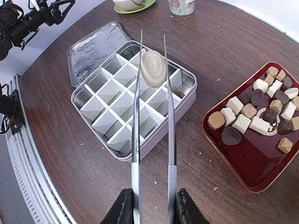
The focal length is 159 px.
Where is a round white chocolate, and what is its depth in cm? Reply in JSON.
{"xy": [153, 67], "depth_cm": 14.1}
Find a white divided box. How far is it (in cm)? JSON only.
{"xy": [158, 135], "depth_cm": 25.5}
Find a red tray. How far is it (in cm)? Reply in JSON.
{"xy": [254, 159], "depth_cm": 22.5}
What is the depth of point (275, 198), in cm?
18.7
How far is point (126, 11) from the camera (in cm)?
43.5
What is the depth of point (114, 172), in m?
0.272
